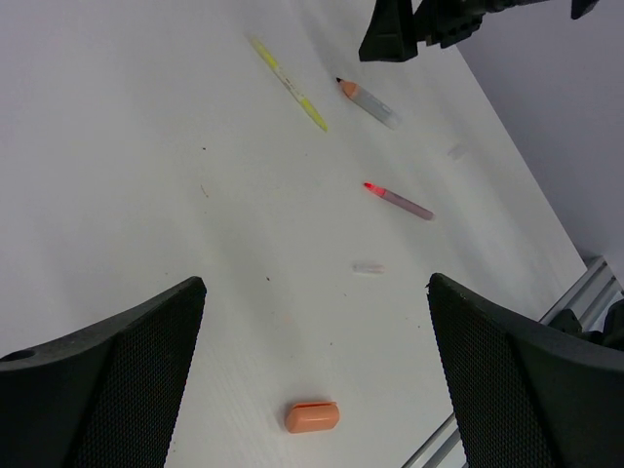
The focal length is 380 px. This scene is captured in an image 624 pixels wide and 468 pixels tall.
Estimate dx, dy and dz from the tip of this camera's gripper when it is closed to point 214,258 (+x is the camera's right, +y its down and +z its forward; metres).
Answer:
(-0.086, 0.001, 0.178)

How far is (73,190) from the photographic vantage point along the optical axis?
0.952 ft

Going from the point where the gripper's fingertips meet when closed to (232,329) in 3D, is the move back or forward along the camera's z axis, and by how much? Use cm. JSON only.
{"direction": "forward", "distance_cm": 16.4}

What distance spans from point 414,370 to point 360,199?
192mm

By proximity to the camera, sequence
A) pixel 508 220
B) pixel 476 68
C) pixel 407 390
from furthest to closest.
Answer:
pixel 476 68, pixel 508 220, pixel 407 390

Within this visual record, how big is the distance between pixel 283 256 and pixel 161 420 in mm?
254

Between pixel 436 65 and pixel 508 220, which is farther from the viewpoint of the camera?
pixel 436 65

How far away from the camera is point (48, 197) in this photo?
280mm

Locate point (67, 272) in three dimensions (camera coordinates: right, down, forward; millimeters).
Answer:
(-177, 26, 269)

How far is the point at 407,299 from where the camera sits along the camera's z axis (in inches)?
16.53

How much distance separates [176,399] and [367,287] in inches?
11.53

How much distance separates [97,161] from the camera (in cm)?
30.6

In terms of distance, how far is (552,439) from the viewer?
0.231ft

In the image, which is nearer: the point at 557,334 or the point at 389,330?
the point at 557,334

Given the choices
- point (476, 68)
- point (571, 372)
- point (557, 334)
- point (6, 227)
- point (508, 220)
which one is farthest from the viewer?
point (476, 68)

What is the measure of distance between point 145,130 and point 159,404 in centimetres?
29.0

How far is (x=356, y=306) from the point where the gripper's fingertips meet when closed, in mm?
242

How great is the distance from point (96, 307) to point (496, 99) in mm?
762

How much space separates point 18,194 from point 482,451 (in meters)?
0.321

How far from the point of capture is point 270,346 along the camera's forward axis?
32.4cm

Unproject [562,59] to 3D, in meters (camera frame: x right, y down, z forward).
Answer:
(0.417, -0.300, 0.645)

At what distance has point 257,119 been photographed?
15.90 inches

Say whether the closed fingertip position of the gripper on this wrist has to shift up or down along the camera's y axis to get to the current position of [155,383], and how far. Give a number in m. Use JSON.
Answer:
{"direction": "down", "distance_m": 0.023}

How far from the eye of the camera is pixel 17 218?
26.5 cm

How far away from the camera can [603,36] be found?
0.597m

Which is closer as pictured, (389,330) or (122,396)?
(122,396)

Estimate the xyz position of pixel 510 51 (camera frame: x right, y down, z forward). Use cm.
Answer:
(35.6, -34.1, 70.0)
